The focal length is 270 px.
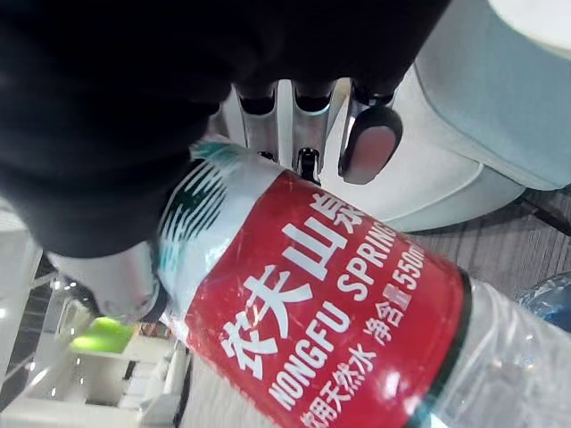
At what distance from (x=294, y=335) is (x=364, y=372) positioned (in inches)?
0.68

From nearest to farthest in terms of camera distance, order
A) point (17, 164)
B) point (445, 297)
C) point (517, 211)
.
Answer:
point (17, 164) → point (445, 297) → point (517, 211)

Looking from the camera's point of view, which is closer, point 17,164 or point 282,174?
point 17,164

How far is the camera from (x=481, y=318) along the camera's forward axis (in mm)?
65

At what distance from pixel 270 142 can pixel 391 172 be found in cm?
46.1

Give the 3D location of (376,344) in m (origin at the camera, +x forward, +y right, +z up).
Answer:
(0.062, 0.023, -0.028)

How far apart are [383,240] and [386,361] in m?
0.03

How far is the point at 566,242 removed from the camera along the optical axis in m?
0.54

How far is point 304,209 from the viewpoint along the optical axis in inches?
3.04

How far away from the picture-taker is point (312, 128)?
0.12 meters

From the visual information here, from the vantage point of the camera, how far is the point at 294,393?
65 millimetres

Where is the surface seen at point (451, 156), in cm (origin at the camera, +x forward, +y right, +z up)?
(39.9, 25.7, 9.9)

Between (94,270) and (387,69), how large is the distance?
0.09m

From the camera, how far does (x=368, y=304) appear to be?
0.214 feet

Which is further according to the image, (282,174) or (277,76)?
(282,174)

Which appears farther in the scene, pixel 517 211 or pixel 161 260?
pixel 517 211

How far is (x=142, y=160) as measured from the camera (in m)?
0.05

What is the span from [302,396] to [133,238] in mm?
55

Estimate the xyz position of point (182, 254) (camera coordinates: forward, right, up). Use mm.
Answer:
(75, -27, -9)

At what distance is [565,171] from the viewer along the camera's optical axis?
0.43m

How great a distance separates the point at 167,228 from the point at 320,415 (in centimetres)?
6.1

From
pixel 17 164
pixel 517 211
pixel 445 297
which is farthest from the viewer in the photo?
pixel 517 211

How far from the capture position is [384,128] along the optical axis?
89 mm
